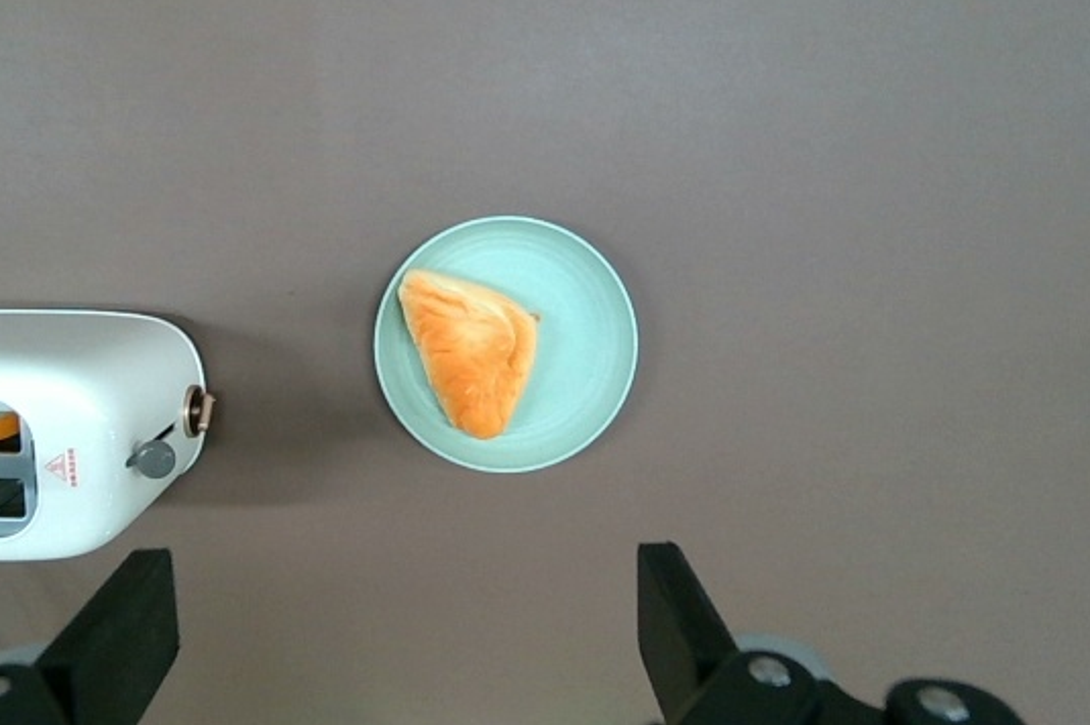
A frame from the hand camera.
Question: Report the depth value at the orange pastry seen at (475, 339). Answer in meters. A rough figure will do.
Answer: about 0.58 m

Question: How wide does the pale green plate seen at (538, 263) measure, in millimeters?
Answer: about 200 mm

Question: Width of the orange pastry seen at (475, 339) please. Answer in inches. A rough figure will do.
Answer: about 4 in

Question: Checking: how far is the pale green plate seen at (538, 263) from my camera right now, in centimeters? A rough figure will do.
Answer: about 60 cm

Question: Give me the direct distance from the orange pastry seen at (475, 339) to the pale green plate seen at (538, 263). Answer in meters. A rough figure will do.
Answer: about 0.08 m

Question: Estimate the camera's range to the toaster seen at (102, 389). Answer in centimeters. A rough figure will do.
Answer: about 48 cm

